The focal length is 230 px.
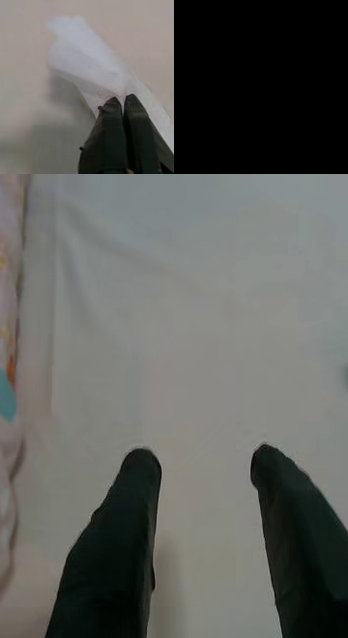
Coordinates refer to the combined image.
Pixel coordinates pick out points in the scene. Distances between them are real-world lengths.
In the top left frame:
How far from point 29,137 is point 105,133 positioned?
4.58 inches

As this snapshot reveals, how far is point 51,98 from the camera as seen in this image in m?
0.19

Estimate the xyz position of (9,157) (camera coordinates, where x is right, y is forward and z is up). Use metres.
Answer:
(-0.055, 0.169, -0.050)

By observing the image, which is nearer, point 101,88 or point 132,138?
point 132,138

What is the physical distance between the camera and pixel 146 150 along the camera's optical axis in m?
0.07

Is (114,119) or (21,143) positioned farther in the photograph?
(21,143)

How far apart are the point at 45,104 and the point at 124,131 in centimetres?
11.8

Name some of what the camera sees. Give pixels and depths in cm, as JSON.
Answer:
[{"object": "crumpled white wrapper", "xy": [98, 65], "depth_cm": 13.1}]

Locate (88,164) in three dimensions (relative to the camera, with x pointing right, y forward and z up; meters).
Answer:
(0.000, 0.070, -0.023)

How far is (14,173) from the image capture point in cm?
16.3

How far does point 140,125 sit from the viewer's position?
0.249 feet

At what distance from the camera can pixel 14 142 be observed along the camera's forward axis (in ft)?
0.57

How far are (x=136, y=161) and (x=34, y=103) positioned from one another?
5.32 inches

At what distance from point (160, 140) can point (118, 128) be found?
0.046 ft

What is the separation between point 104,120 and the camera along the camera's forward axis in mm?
78

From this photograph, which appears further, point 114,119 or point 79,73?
point 79,73

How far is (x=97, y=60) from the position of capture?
135 mm

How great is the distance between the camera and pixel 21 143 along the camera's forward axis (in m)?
0.17
